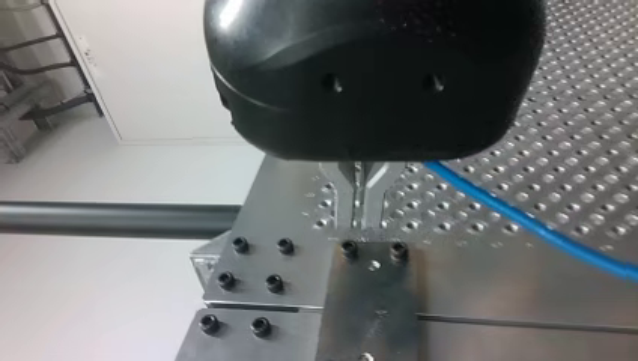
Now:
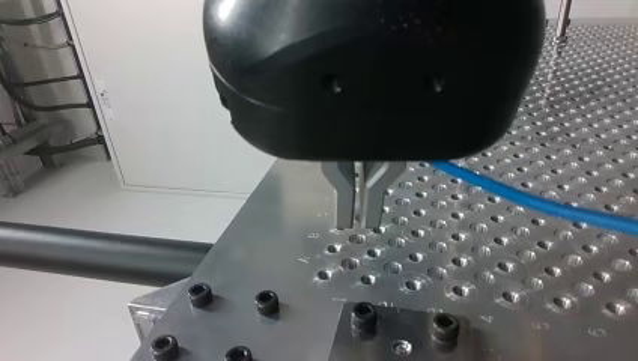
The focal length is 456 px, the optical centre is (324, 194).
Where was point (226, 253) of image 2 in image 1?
[252, 214]
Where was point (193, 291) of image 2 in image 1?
[235, 242]
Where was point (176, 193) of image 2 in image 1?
[172, 143]
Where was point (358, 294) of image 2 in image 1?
[345, 234]
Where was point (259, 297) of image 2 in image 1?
[279, 243]
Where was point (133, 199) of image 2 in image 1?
[132, 153]
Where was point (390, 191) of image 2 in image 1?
hidden
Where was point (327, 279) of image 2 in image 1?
[323, 225]
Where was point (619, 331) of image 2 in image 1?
[509, 242]
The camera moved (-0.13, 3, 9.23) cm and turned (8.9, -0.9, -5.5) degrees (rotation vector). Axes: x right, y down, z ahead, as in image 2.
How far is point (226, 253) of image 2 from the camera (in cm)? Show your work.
Same point in image 1: (252, 214)
Lens distortion: small
Without the rotation = (252, 214) rotated by (-8.9, 0.9, 5.5) degrees = (253, 279)
Parallax in x = 253 - 226 = 27 px
Pixels from centre = 253 - 324 = -71 px
Depth = (focal length × move right - pixels from centre × move ahead) / parallax = (456 × (-0.13) - (-71) × 9.23) / 27 = (-59.28 - (-655.33)) / 27 = 596.05 / 27 = 22.1 cm
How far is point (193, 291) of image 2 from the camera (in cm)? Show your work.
Same point in image 1: (235, 242)
Lens distortion: small
Without the rotation = (235, 242) rotated by (-8.9, 0.9, 5.5) degrees = (232, 306)
Parallax in x = 232 - 193 = 39 px
Pixels from centre = 232 - 324 = -92 px
Depth = (focal length × move right - pixels from centre × move ahead) / parallax = (456 × (-0.13) - (-92) × 9.23) / 39 = (-59.28 - (-849.16)) / 39 = 789.88 / 39 = 20.3 cm
